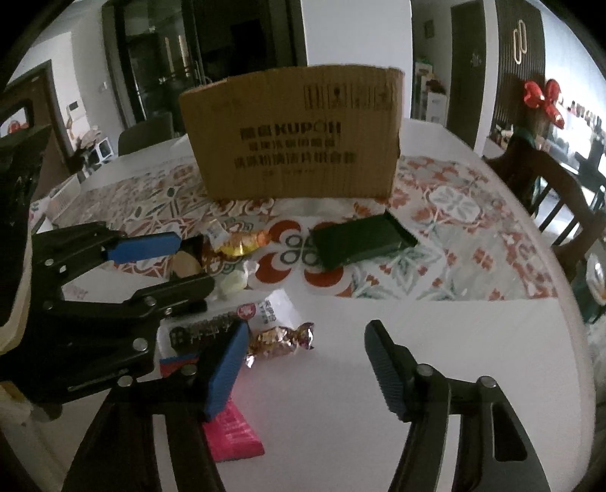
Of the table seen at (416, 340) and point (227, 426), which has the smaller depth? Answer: point (227, 426)
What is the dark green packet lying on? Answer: It is lying on the patterned cloth that runs across the table.
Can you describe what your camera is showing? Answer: Black gripper jaws reach over a white table with a patterned runner, where several wrapped items lie in front of a cardboard box in a home.
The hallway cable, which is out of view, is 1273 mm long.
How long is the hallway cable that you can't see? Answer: 1273 mm.
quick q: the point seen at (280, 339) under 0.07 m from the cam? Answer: no
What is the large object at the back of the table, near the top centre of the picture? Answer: It is a brown cardboard box with printing on its side.
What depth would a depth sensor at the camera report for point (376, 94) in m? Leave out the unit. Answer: 0.164
